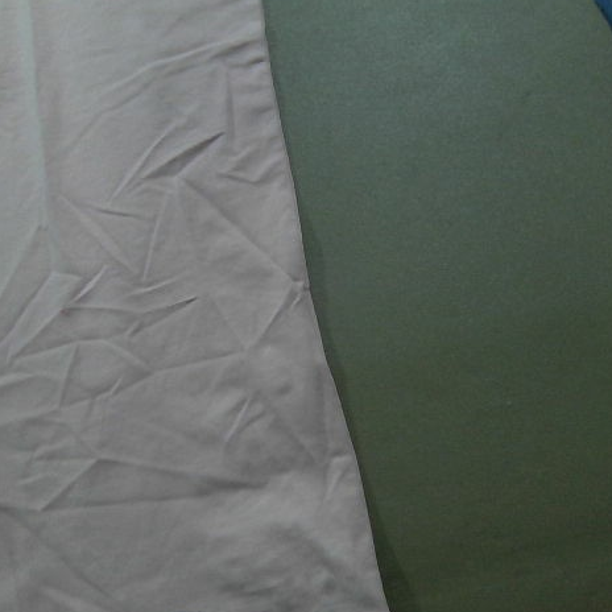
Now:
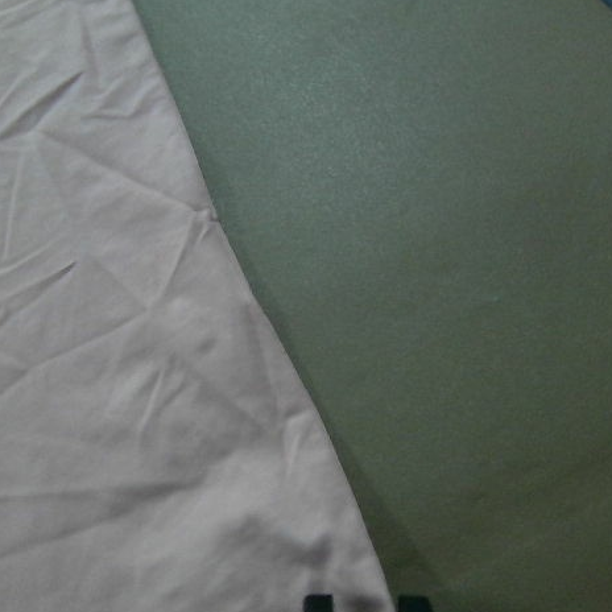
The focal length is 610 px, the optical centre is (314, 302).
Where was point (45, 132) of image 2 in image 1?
[186, 180]
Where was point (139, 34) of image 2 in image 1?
[273, 109]
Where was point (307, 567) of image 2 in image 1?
[328, 568]
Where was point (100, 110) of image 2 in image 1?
[232, 171]
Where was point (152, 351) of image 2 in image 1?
[243, 381]
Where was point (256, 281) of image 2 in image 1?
[329, 344]
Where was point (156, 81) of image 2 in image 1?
[280, 156]
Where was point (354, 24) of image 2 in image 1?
[451, 138]
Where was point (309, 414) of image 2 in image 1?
[349, 458]
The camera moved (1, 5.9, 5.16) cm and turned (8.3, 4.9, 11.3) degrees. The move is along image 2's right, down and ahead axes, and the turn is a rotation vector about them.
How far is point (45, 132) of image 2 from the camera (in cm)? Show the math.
Match in image 1: (186, 180)
Lens distortion: small
Corrected for the turn = (186, 180) rotated by (-8.3, -4.9, -11.3) degrees = (120, 300)
Shift in y = 300 - 132 = 168 px
Pixels from centre = 300 - 302 = -2 px
Depth = (focal length * move down - pixels from centre * move ahead) / shift = (610 * 5.9 - (-2) * 5.16) / 168 = (3599 - (-10.32)) / 168 = 3609.32 / 168 = 21.5 cm
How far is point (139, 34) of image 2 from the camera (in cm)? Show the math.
Match in image 1: (273, 109)
Lens distortion: small
Corrected for the turn = (273, 109) rotated by (-8.3, -4.9, -11.3) degrees = (195, 217)
Shift in y = 217 - 34 = 183 px
Pixels from centre = 217 - 302 = -85 px
Depth = (focal length * move down - pixels from centre * move ahead) / shift = (610 * 5.9 - (-85) * 5.16) / 183 = (3599 - (-438.6)) / 183 = 4037.6 / 183 = 22.1 cm
